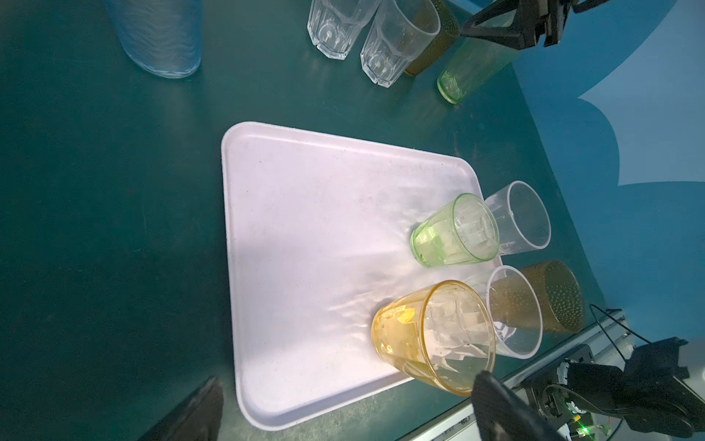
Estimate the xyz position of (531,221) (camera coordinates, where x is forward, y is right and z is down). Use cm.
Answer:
(32.8, 24.4, -2.4)

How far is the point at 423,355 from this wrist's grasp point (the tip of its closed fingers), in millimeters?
110

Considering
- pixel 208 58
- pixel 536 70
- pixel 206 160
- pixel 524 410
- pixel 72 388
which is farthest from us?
pixel 536 70

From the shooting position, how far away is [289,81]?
0.302 m

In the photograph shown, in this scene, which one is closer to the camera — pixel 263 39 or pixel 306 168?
pixel 306 168

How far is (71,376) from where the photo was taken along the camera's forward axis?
161 mm

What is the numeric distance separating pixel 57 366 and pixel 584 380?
572 mm

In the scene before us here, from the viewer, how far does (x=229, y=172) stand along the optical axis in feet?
0.778

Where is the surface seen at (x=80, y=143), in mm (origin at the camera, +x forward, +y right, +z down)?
(195, -211, -73)

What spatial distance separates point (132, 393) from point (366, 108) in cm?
37.2

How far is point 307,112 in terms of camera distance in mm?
302

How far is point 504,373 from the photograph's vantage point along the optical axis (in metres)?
0.343

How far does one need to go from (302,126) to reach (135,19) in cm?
15.3

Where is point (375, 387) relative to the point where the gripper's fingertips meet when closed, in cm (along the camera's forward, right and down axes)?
(15.3, 2.8, 8.6)

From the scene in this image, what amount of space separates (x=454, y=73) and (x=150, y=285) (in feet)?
1.672

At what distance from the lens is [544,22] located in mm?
233

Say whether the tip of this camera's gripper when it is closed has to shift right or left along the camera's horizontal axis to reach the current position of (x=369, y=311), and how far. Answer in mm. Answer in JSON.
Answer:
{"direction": "right", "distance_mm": 25}

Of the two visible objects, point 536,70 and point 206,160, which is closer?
point 206,160

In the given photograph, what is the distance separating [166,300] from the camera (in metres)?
0.193

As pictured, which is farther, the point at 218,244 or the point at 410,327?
the point at 218,244

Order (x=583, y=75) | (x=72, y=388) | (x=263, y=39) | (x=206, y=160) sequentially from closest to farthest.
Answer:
(x=72, y=388) < (x=206, y=160) < (x=263, y=39) < (x=583, y=75)

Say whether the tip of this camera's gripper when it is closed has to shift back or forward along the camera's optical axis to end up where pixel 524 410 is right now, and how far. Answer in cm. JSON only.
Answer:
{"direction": "back", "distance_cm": 2.0}

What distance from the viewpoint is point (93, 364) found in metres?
0.167

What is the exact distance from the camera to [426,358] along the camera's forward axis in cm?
18.3

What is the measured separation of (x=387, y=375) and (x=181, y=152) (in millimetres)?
286

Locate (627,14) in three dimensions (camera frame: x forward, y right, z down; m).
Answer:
(0.502, 0.565, -0.430)

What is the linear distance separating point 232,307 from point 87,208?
0.127m
